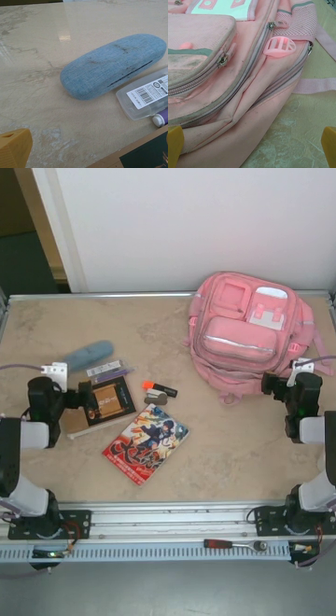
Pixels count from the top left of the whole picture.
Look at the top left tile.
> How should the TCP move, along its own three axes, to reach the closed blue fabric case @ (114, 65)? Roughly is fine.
19 millimetres to the right; 20 millimetres up; 87 millimetres forward
